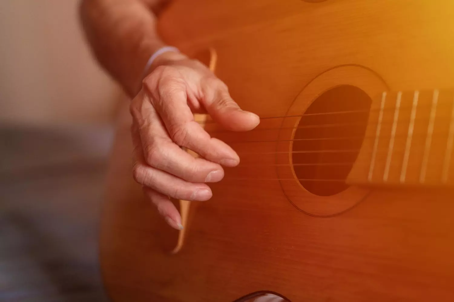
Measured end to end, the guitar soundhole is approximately 101 mm.
